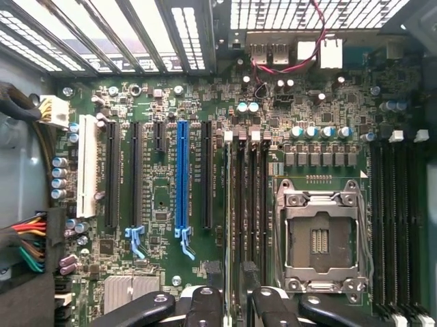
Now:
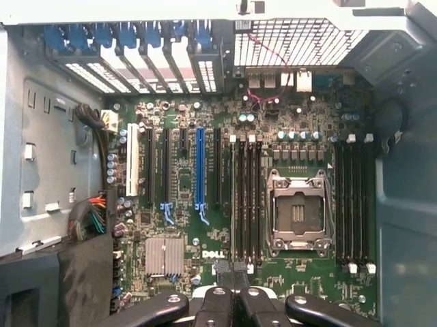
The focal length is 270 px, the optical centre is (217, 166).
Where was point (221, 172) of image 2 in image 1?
[212, 183]
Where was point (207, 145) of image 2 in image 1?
[192, 145]
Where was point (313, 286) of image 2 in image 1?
out of view
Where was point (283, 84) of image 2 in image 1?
[300, 57]
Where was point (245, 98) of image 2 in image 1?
[246, 79]
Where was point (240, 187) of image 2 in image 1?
[239, 204]
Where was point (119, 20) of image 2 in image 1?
out of view
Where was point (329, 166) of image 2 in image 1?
[363, 175]
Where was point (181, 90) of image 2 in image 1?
[156, 69]
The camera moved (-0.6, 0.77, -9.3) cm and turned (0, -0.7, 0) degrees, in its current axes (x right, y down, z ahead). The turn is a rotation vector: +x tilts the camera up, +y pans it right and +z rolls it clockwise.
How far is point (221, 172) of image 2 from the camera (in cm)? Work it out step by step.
In image 1: (212, 183)
Lens distortion: small
Corrected for the turn = (212, 183) rotated by (0, 0.7, 0) degrees = (215, 183)
Parallax in y = 183 - 172 = 11 px
Pixels from centre = 183 - 166 = 17 px
Depth = (focal length * move down - pixels from centre * move ahead) / parallax = (270 * 0.77 - 17 * (-9.3)) / 11 = (207.9 - (-158.1)) / 11 = 366 / 11 = 33.3 cm
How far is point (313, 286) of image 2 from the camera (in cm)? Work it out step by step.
In image 1: out of view, so can't triangulate
Depth ~ 31.4 cm
